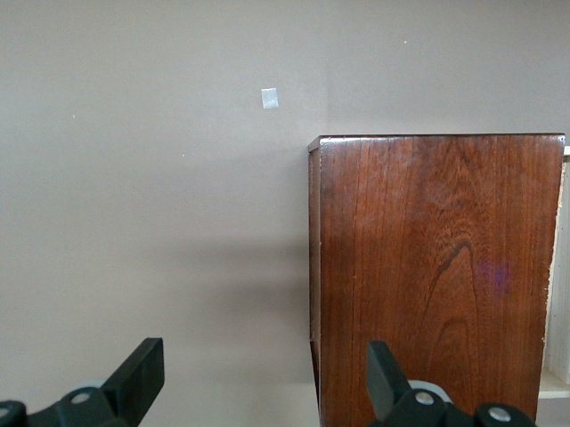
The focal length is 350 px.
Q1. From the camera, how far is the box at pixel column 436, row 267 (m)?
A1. 0.375m

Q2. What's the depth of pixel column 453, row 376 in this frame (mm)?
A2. 396mm

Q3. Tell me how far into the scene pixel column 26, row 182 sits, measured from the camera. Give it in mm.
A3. 562mm

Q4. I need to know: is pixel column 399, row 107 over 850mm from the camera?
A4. nope

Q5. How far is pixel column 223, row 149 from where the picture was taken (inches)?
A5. 21.9in

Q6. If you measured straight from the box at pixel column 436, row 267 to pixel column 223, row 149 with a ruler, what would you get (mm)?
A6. 362mm

